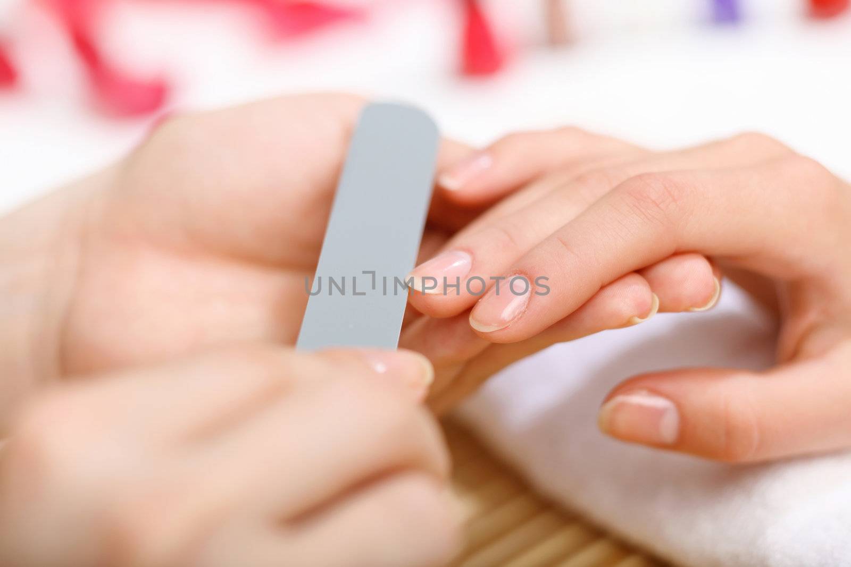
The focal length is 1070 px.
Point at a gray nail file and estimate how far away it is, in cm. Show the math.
Position in the image: (373, 231)
Endpoints: (342, 345), (407, 107)
Size in pixels = sqrt((407 - 342)**2 + (345 - 107)**2) = 247 px
Actual size ~ 5.6 cm
Distance from the camera = focal length * actual size / size in pixels = 1070 * 5.6 / 247 = 24.3 cm
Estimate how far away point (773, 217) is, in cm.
24.7
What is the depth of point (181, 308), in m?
0.29
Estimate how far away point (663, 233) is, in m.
0.24
